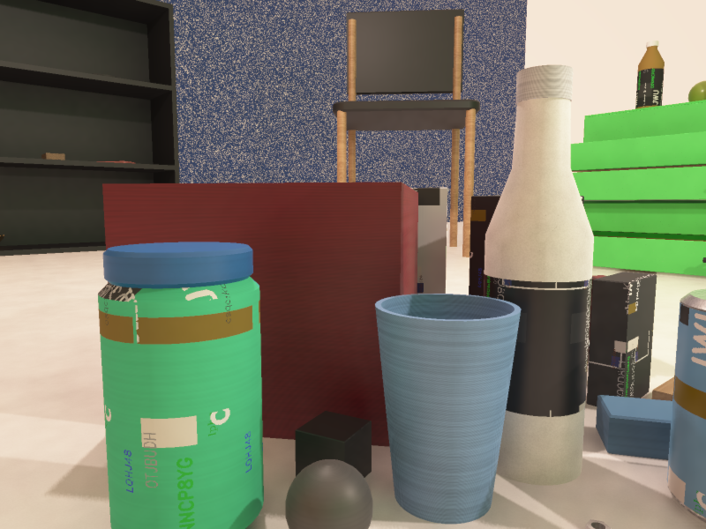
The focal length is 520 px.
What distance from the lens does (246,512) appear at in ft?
0.80

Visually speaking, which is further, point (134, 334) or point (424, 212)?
point (424, 212)

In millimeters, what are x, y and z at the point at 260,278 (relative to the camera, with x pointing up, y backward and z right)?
(-9, -339, -60)

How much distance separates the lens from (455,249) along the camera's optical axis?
72.87 inches

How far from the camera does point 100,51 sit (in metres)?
1.92

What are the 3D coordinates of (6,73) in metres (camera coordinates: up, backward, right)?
(0.601, -1.641, -1.090)

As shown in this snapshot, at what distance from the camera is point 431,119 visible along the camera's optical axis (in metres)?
1.68

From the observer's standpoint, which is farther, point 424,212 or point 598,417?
point 424,212

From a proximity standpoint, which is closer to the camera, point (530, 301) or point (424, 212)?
point (530, 301)

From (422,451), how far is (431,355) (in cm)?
5.0

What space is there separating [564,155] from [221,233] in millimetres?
212

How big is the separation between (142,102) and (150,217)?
6.283 feet

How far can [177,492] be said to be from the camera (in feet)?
0.73

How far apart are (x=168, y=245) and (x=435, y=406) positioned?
149 millimetres

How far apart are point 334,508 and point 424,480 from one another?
5.6cm

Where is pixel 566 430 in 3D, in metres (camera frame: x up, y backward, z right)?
(-0.093, -0.290, 0.119)

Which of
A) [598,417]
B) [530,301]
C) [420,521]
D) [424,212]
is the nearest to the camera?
[420,521]

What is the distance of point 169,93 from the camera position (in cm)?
189.8

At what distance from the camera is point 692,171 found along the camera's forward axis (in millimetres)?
1171

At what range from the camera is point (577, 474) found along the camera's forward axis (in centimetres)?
30.0

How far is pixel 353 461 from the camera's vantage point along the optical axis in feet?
0.94

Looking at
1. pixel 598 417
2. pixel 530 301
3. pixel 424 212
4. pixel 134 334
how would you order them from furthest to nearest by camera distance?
pixel 424 212
pixel 598 417
pixel 530 301
pixel 134 334

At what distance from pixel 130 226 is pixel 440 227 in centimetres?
37.1
